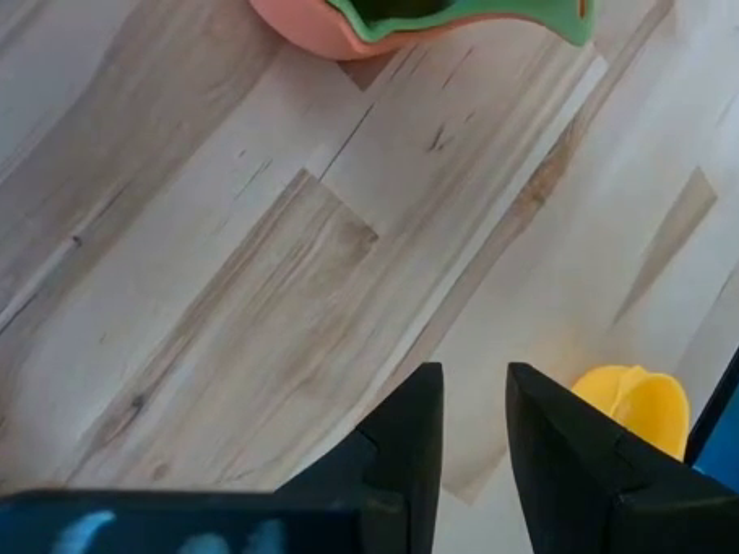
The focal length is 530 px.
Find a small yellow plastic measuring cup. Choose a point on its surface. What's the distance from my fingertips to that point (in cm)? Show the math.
Where the fingertips would meet: pixel (480, 388), depth ≈ 11.0 cm
Small yellow plastic measuring cup: pixel (635, 395), depth ≈ 28.9 cm
Forward = object depth - fingertip depth = 28.9 - 11.0 = 17.9 cm
Right of the fingertips ≈ 10.2 cm
Down from the fingertips ≈ 3.5 cm
Distance = sqrt(forward^2 + right^2 + down^2) = sqrt(17.9^2 + 10.2^2 + 3.5^2) = 20.9 cm
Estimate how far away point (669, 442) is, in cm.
29.5
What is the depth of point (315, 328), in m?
0.22
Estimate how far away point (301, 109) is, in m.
0.20
